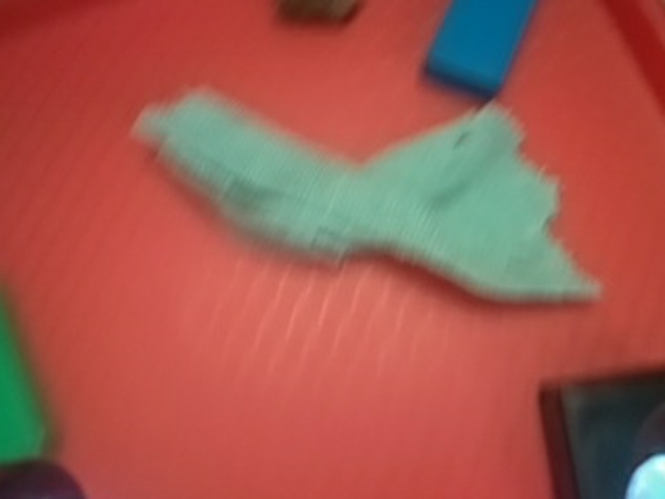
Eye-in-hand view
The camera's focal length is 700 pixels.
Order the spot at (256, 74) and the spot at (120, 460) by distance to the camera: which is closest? the spot at (120, 460)
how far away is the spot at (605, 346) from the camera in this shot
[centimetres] approximately 22.5 centimeters
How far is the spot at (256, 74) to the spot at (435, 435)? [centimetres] approximately 14.3 centimeters
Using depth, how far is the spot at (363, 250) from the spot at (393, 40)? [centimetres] approximately 8.7 centimeters
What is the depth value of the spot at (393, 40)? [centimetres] approximately 26.0 centimeters
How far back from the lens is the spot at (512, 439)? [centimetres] approximately 21.8 centimeters
